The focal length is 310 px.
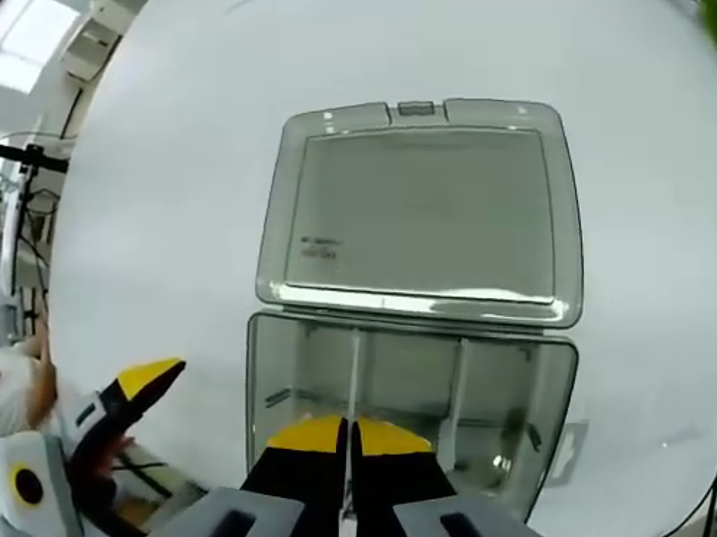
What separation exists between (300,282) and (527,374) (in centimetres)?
13.6

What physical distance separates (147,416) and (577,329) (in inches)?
15.14

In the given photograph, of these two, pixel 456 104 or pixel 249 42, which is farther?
pixel 249 42

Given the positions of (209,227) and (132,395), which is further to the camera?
(209,227)

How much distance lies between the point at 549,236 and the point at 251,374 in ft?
0.546

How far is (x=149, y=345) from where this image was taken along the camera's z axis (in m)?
0.242

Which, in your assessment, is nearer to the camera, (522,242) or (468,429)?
(522,242)

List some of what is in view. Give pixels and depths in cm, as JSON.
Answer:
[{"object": "divider", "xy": [351, 369], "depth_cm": 17.7}]

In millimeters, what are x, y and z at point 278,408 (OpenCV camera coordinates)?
(-49, 86, 170)

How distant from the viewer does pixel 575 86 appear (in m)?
0.145

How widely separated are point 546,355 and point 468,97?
165mm

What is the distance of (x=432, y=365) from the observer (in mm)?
163

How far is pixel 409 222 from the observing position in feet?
0.490

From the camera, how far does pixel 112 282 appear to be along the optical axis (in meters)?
0.276

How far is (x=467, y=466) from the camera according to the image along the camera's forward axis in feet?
0.487

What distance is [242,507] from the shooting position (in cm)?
4.9

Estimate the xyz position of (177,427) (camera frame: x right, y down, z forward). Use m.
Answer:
(-0.171, 0.150, 0.224)

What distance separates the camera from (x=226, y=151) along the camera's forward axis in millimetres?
228
